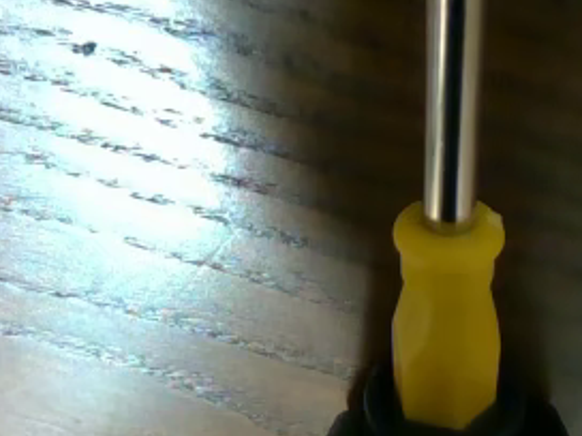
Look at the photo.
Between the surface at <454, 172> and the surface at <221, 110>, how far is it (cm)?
2.4 centimeters
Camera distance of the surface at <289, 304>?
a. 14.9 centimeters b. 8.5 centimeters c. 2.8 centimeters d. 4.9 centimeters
b
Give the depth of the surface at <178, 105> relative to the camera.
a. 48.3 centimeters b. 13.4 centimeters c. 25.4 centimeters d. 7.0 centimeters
d
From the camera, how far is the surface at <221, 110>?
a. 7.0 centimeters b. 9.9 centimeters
a
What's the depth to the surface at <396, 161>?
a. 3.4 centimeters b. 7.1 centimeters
b
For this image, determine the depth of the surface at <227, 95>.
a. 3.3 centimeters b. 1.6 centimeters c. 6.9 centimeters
c
